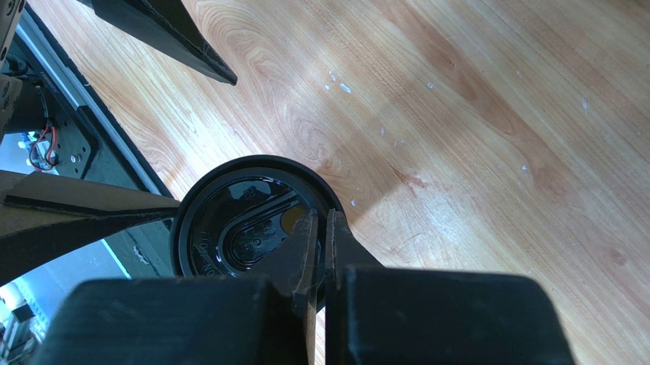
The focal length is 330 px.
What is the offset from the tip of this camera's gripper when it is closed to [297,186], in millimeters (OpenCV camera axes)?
(-10, -15, 7)

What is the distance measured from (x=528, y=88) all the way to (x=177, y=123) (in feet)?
0.911

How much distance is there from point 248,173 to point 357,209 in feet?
0.334

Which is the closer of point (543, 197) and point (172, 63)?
point (543, 197)

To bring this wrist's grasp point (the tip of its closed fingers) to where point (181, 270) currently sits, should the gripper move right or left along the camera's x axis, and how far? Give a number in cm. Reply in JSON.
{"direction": "left", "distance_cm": 6.6}

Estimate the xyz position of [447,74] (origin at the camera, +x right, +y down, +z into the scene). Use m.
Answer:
(0.072, -0.061, 0.185)

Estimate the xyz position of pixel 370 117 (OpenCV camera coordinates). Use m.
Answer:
(0.032, -0.042, 0.214)

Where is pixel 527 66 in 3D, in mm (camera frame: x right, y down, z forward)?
(106, -59, 167)

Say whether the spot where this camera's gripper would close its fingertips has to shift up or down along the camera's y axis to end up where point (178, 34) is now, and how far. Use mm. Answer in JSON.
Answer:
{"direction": "up", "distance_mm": 77}

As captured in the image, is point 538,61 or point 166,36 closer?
point 166,36

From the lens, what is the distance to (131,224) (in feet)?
0.463

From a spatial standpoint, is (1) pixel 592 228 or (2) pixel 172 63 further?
(2) pixel 172 63

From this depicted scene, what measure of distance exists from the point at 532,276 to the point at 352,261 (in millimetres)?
159

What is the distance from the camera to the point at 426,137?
0.200m

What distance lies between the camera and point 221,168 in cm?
16.1

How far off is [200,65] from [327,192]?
0.290 feet

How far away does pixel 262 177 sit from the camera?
6.26 inches

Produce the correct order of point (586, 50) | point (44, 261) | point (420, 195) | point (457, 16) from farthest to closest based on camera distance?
point (420, 195), point (457, 16), point (586, 50), point (44, 261)

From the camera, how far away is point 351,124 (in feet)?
0.728

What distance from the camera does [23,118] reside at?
1.224 feet

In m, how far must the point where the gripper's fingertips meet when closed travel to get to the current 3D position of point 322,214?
0.002

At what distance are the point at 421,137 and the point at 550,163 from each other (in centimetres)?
6.9

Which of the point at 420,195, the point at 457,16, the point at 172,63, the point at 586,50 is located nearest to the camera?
the point at 586,50

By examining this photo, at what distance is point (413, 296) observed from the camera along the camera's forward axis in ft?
0.107

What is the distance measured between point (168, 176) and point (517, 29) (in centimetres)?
31.3

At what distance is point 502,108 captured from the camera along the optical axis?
17.7 centimetres

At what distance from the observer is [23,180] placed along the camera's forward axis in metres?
0.126
